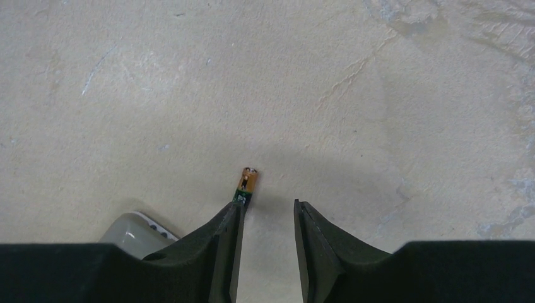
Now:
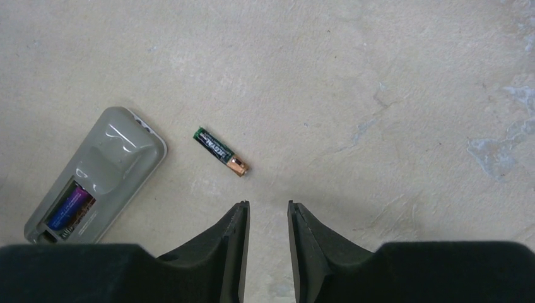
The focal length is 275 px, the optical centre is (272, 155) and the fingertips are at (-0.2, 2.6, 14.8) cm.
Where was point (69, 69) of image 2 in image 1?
[61, 168]
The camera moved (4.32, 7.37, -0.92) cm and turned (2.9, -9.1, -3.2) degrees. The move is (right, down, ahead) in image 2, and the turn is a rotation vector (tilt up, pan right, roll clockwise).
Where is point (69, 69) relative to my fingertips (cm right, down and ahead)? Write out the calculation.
In image 1: (61, 168)
Lens distortion: small
Corrected for the turn = (61, 168) rotated by (-2.9, 9.1, 3.2) degrees = (122, 171)
Shift in y = 171 − 69 = 102 px
Pixels from centre = 171 − 155 = 16 px
Depth = (focal length × move down − pixels from centre × move ahead) ÷ shift = (275 × 7.37 − 16 × (-0.92)) ÷ 102 = (2026.75 − (-14.72)) ÷ 102 = 2041.47 ÷ 102 = 20.0 cm
Right of the camera ≈ -15.0 cm
Down from the camera ≈ -6.4 cm
Offset = (right, down, depth) − fingertips = (-15.0, -6.4, 20.0) − (-0.2, 2.6, 14.8) = (-14.8, -9.0, 5.2) cm
If I closed now, would that point be between the fingertips? no
